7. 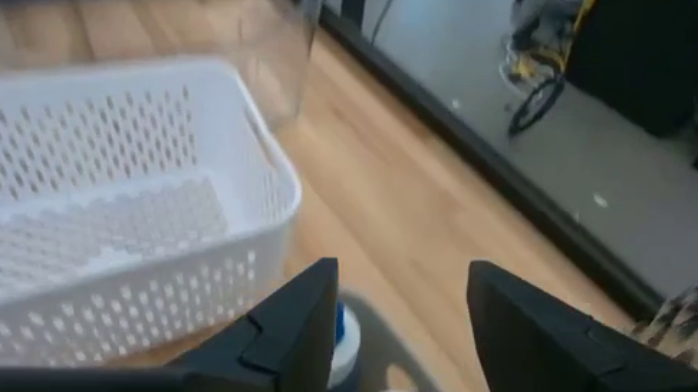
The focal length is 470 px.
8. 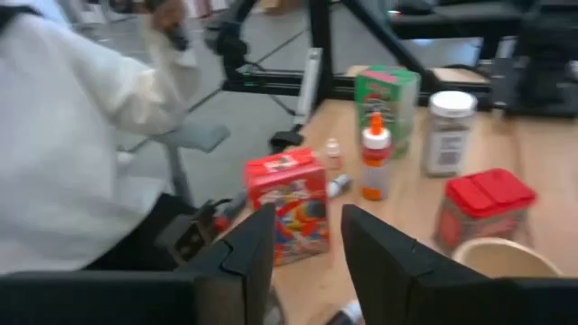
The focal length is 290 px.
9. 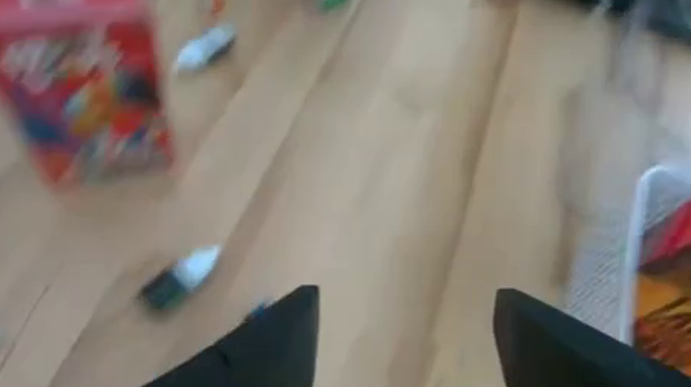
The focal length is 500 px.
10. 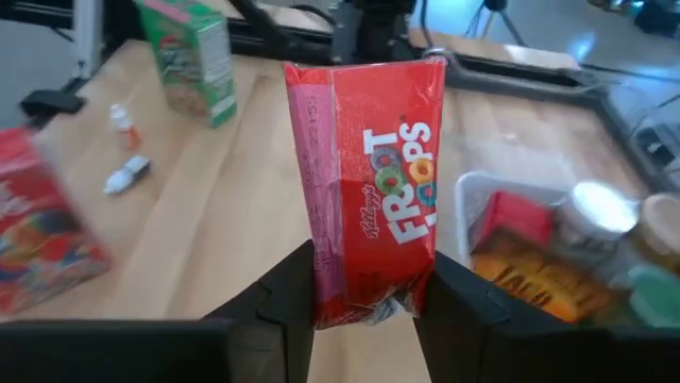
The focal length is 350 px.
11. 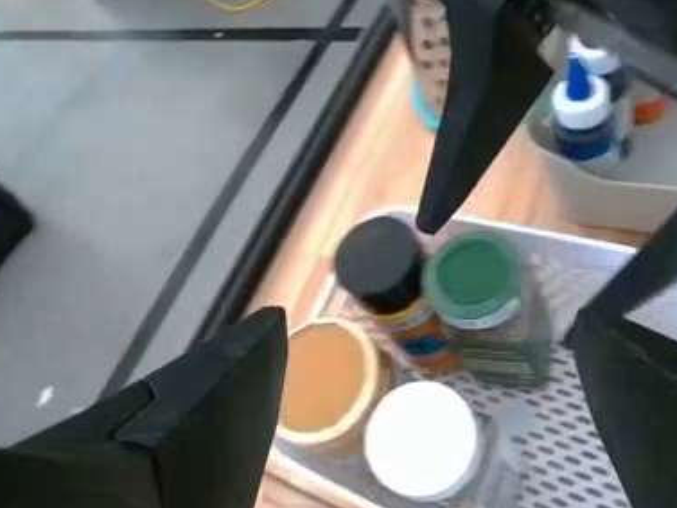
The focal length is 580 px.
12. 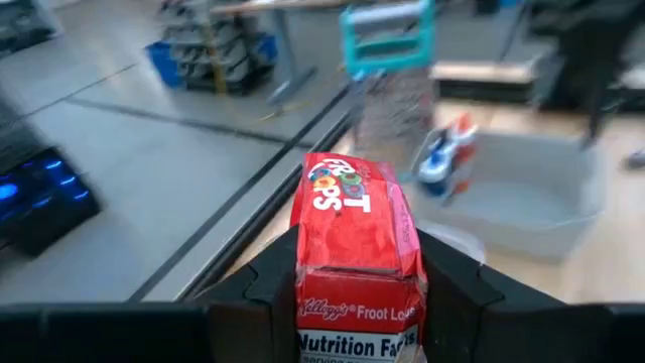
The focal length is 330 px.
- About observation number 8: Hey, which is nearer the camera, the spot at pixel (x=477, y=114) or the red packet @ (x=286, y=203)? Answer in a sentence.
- The red packet @ (x=286, y=203) is the nearer one.
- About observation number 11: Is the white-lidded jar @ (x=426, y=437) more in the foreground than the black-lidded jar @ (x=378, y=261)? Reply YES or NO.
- YES.
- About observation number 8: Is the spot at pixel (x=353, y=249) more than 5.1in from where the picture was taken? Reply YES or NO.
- NO.
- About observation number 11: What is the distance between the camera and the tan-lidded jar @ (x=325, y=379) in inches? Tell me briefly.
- 10.1in.
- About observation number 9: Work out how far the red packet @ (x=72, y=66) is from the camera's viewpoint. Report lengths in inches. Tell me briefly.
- About 9.5in from the camera.
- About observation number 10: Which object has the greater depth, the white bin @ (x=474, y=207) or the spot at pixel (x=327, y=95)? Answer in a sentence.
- The white bin @ (x=474, y=207) is further away.
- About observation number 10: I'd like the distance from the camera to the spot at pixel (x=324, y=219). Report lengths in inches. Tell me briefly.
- Roughly 3.3in.
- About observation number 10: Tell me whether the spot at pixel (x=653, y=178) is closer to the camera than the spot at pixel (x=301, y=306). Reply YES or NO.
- NO.
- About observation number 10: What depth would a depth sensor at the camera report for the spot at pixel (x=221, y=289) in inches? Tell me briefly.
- Roughly 11.1in from the viewpoint.
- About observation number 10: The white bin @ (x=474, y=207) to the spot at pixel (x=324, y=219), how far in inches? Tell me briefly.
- Just about 9.4in.
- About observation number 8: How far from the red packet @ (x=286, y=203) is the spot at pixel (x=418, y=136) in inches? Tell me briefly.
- Straight line: 11.9in.
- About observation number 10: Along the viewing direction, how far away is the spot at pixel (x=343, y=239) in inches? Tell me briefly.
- Depth: 3.3in.
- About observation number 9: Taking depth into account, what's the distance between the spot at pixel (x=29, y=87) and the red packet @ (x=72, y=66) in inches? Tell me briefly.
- About 0.9in.
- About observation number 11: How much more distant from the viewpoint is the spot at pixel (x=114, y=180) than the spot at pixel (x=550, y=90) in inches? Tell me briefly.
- Just about 73.7in.
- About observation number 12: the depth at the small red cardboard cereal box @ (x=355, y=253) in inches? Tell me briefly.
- Roughly 3.2in from the viewpoint.
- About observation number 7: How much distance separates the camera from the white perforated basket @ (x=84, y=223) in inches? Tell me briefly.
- 11.9in or so.
